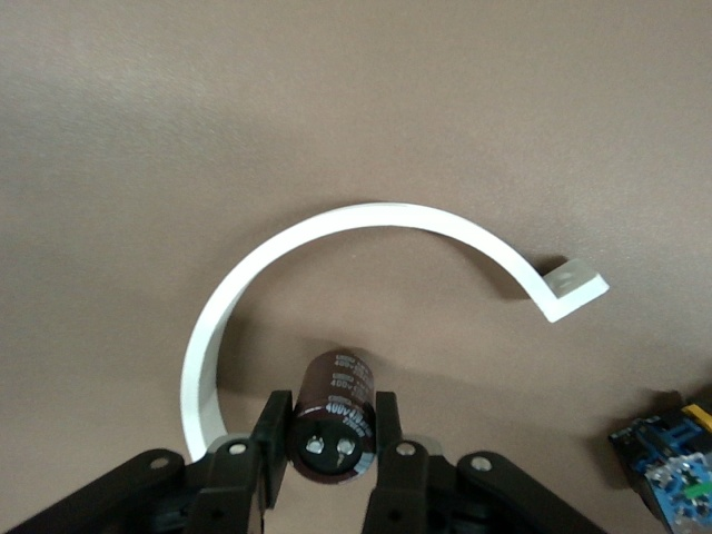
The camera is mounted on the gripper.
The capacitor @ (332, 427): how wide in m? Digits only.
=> 0.027
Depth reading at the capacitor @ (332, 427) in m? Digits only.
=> 0.137
